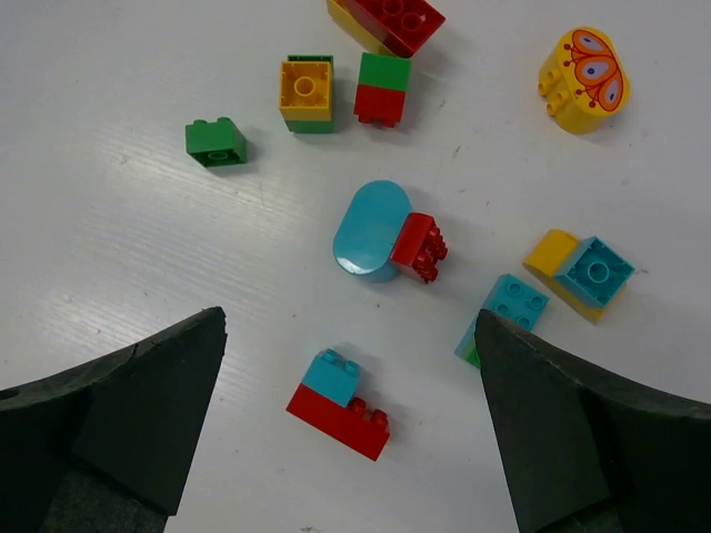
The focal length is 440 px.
If the red brick at pixel (412,240) were moved slightly rightward in the frame, would it get farther from the green brick at pixel (217,140) in the image? yes
With y pointing up, when moving the mouse from the red brick at pixel (412,240) to the green brick at pixel (217,140), is the vertical offset negative or positive? positive
To list the red brick at pixel (412,240) ahead of the green brick at pixel (217,140) when naming things across the image from one edge to the other, which edge, right or left, do you begin at? right
